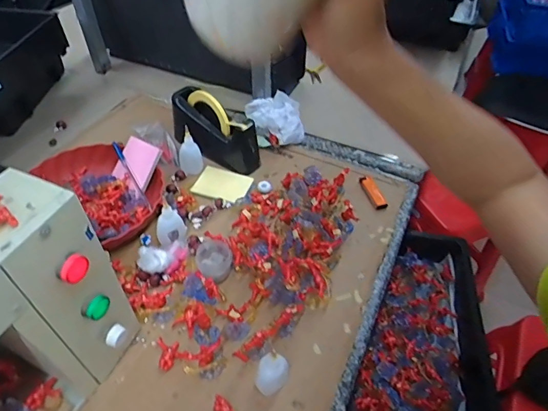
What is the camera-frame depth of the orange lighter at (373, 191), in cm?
75.1
